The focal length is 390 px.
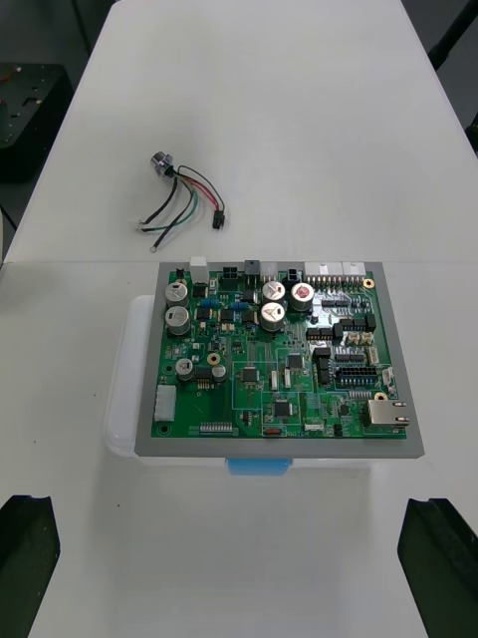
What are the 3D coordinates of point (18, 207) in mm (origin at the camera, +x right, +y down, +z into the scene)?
(-917, -479, 1656)

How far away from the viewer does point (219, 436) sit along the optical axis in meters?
0.264

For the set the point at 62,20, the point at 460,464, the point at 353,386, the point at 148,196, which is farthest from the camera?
the point at 62,20

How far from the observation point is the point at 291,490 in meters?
0.379

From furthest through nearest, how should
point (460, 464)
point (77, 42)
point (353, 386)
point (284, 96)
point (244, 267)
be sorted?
1. point (77, 42)
2. point (284, 96)
3. point (460, 464)
4. point (244, 267)
5. point (353, 386)

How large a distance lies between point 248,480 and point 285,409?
0.150 metres

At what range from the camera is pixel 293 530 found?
361mm

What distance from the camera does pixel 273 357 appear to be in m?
0.293

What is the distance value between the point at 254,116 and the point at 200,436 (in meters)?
0.632

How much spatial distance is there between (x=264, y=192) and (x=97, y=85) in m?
0.463

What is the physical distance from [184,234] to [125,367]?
0.270m

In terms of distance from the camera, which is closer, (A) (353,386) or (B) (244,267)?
(A) (353,386)

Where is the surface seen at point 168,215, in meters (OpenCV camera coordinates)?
(-0.094, -0.152, 0.571)

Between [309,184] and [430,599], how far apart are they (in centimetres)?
58.9

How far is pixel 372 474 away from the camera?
0.384 m

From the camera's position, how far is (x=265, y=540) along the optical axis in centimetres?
35.7

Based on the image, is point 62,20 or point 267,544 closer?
point 267,544

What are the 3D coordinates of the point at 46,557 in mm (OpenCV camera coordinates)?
(-45, 57, 93)

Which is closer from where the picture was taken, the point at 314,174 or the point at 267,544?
the point at 267,544

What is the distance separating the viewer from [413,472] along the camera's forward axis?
15.08 inches

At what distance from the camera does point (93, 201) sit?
0.590 metres

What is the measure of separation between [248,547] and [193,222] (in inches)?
16.19

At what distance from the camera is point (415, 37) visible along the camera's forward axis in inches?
33.75
